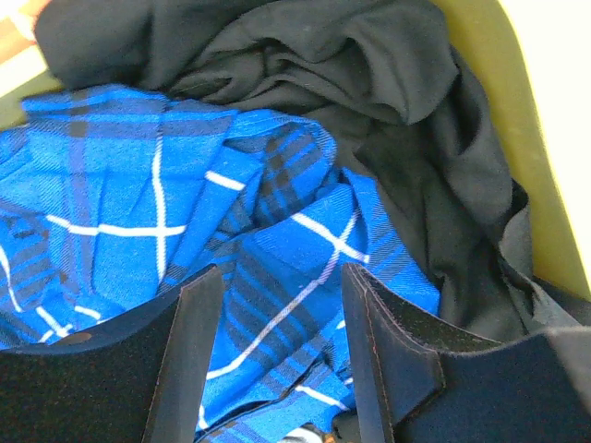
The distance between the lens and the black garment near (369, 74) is 14.9 cm.
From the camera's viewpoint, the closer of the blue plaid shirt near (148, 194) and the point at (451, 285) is the blue plaid shirt near (148, 194).
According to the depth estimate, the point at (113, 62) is 12.5 cm from the camera.
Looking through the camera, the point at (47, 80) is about 12.8 cm away.
